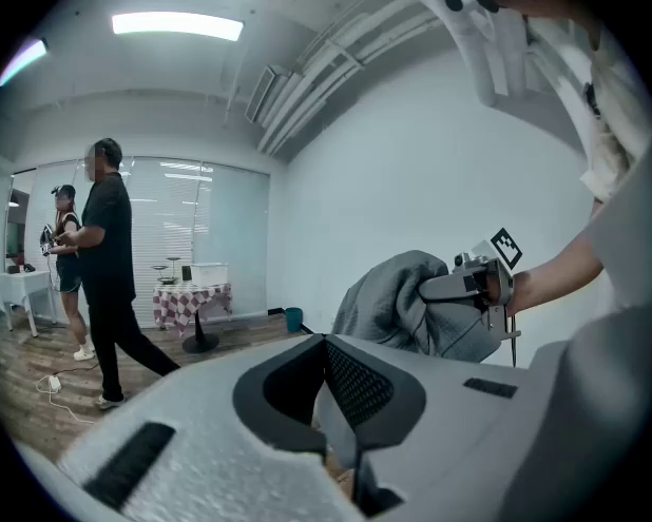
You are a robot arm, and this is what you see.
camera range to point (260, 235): 2.43 m
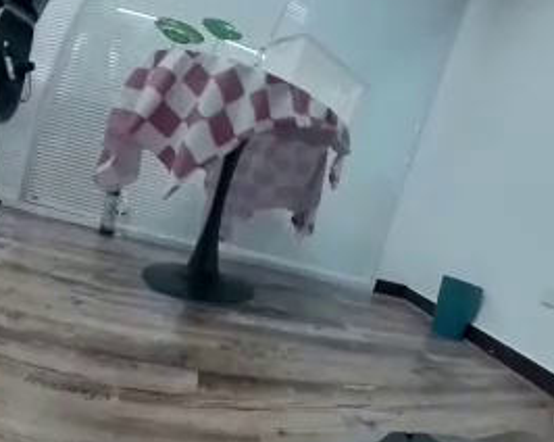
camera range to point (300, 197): 1.48 m
